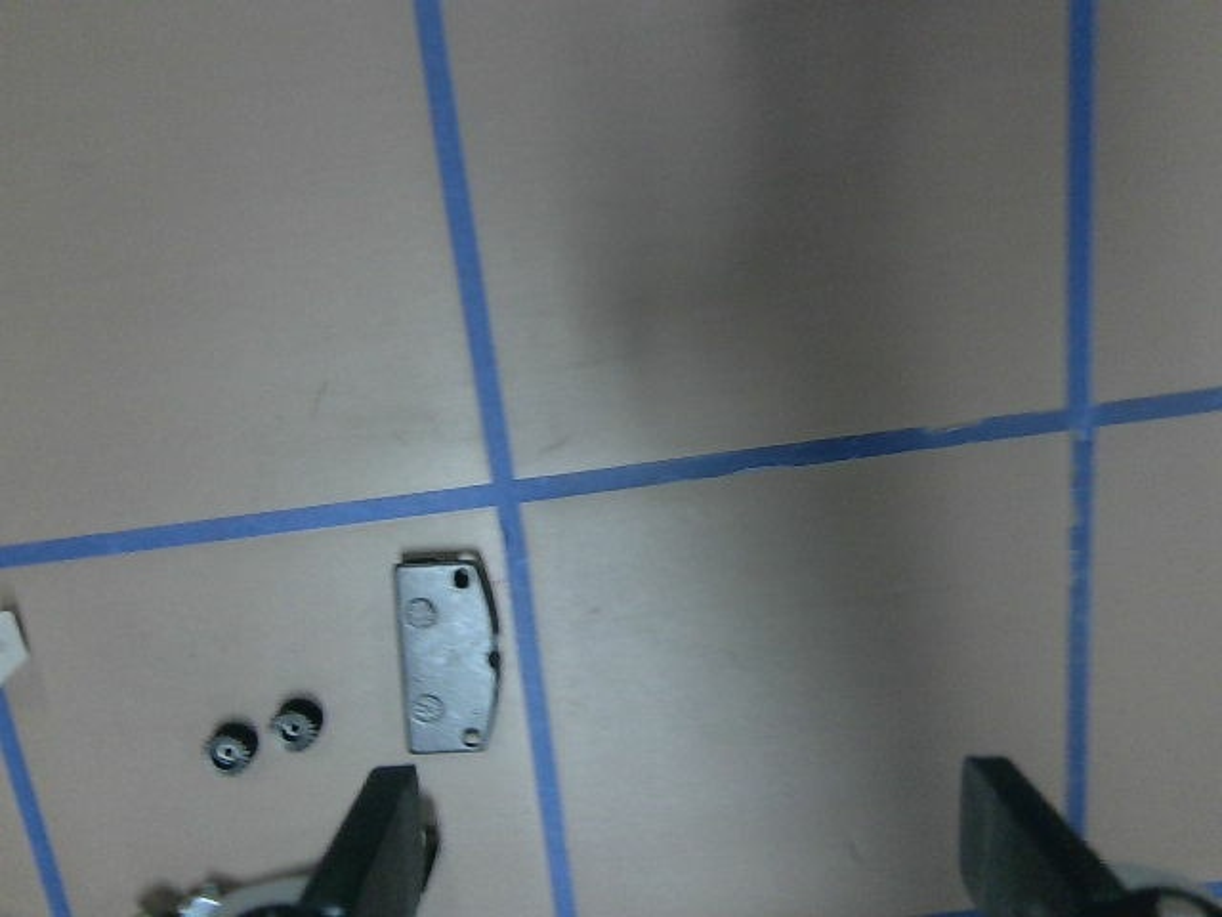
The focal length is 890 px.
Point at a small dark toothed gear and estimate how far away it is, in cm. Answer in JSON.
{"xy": [298, 721], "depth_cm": 39.9}
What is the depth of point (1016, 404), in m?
0.379
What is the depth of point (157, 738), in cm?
40.8
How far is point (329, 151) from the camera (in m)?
0.352
